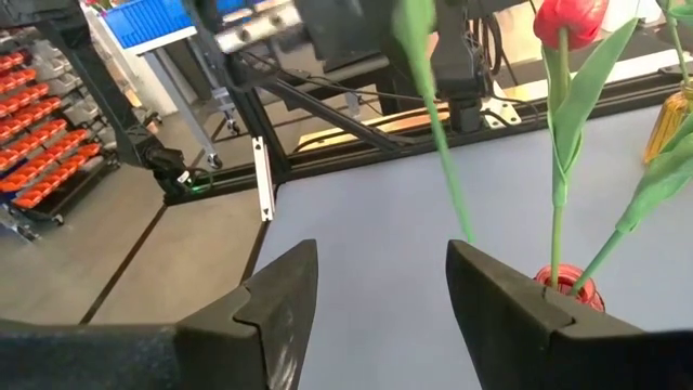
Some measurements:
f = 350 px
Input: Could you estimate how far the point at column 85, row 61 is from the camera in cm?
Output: 59 centimetres.
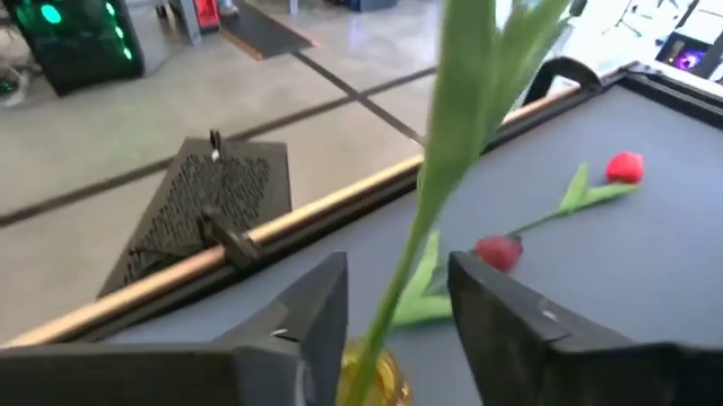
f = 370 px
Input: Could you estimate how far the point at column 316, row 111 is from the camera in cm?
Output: 199 centimetres.
